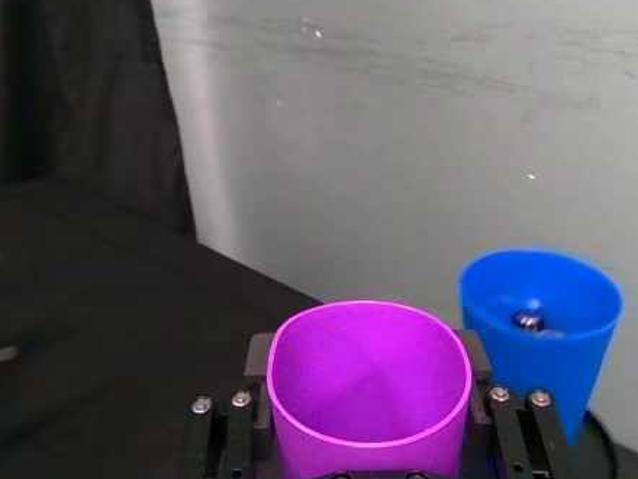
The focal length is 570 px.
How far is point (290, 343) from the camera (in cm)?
15.8
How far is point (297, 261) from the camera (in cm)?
99.9
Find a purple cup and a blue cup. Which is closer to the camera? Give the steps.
Purple cup: at (370, 378), depth: about 16.9 cm
Blue cup: at (512, 283), depth: about 26.2 cm
Comparison: 16.9 < 26.2
Closer to the camera: purple cup
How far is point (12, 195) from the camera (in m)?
0.767
